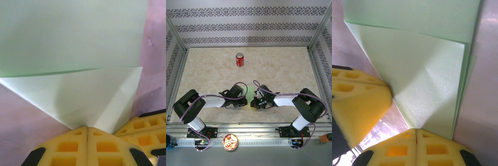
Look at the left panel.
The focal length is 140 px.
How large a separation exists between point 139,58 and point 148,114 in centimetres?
5.2

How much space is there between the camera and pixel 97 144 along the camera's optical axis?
0.230ft

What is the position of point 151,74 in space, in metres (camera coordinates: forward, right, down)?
(0.131, 0.068, -0.008)

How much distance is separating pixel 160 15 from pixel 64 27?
9.5 cm

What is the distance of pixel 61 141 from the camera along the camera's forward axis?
0.234ft

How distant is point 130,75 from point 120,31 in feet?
0.120

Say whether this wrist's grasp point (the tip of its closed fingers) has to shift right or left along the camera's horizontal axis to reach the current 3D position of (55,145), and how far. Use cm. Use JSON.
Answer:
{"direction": "left", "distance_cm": 1.7}

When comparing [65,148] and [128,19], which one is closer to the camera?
[65,148]

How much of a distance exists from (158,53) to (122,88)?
2.20 inches

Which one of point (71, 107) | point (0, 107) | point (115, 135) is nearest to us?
point (0, 107)

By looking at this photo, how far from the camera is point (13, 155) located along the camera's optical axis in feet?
0.224

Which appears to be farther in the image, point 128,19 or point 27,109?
point 128,19

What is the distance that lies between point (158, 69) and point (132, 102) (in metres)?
0.047

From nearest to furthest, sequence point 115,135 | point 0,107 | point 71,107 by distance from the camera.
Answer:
point 0,107, point 71,107, point 115,135

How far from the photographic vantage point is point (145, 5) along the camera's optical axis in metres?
0.100

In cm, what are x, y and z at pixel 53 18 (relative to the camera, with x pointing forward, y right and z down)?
(6.4, -1.4, -3.0)

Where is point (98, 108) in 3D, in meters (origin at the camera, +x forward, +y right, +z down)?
(0.096, 0.011, 0.018)

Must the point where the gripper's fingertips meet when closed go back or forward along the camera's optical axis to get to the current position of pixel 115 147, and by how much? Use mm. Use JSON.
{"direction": "back", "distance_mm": 25}

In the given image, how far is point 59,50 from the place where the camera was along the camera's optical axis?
0.070 m

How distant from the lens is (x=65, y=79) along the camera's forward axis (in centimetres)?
7.5

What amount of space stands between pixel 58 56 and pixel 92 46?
2.3 centimetres

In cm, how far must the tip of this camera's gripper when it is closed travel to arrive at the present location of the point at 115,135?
3.2

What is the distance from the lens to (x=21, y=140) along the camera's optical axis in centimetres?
6.9

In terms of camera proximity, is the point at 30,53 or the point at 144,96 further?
the point at 144,96

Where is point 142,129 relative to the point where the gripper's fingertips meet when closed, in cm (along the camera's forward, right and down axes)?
(1.3, 4.5, 0.2)

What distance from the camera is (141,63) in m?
0.116

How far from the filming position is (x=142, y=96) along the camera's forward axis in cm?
12.9
